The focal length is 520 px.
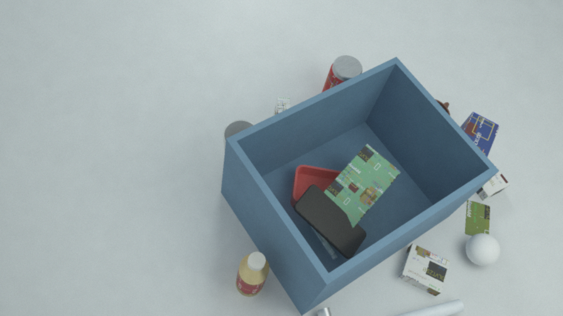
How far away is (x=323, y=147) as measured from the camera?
1170mm

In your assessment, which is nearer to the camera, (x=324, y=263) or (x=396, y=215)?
(x=324, y=263)

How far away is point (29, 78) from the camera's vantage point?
115.1 cm

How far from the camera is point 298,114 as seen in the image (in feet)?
3.134

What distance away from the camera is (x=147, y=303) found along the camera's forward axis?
37.52 inches

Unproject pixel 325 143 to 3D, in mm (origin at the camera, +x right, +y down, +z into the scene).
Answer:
(101, -34, 1177)

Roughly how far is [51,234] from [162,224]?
0.680 ft

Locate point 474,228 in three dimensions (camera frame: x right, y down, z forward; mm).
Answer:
(421, 154, 1127)

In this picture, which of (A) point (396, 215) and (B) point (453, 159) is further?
(A) point (396, 215)

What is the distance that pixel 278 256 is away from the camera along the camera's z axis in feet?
3.090

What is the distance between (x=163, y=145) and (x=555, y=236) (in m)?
0.889

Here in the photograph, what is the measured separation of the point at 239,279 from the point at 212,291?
77 millimetres

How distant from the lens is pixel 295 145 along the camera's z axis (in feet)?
3.522

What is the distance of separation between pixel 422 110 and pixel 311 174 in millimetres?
271

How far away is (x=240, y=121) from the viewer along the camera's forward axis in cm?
104.6

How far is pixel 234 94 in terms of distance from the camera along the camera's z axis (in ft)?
3.969

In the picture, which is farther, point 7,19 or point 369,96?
point 7,19
